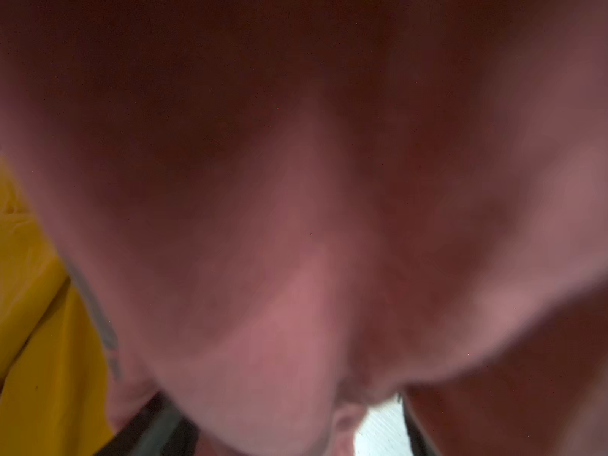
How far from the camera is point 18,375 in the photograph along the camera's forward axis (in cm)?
15.6

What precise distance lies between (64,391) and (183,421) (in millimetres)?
153

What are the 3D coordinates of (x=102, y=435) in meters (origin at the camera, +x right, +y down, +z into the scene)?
(-0.113, 0.109, 0.144)

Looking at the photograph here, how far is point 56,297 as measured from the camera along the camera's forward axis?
0.562 ft

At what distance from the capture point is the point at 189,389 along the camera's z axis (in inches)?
2.28

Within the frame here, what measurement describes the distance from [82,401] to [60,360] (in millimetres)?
29

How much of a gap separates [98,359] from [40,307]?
4.9 centimetres

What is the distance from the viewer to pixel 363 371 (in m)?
0.07

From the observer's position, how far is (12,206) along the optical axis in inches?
7.68

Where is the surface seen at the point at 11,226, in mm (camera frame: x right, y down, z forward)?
(-214, -1, 184)

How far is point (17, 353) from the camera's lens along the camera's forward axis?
6.24 inches

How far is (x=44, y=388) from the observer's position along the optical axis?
0.15 meters

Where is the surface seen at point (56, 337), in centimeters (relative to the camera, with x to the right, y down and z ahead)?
(-16.2, 6.6, 16.5)

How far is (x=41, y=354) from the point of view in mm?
161

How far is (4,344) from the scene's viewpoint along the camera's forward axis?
15.5 centimetres

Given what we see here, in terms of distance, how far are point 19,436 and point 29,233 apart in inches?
4.68
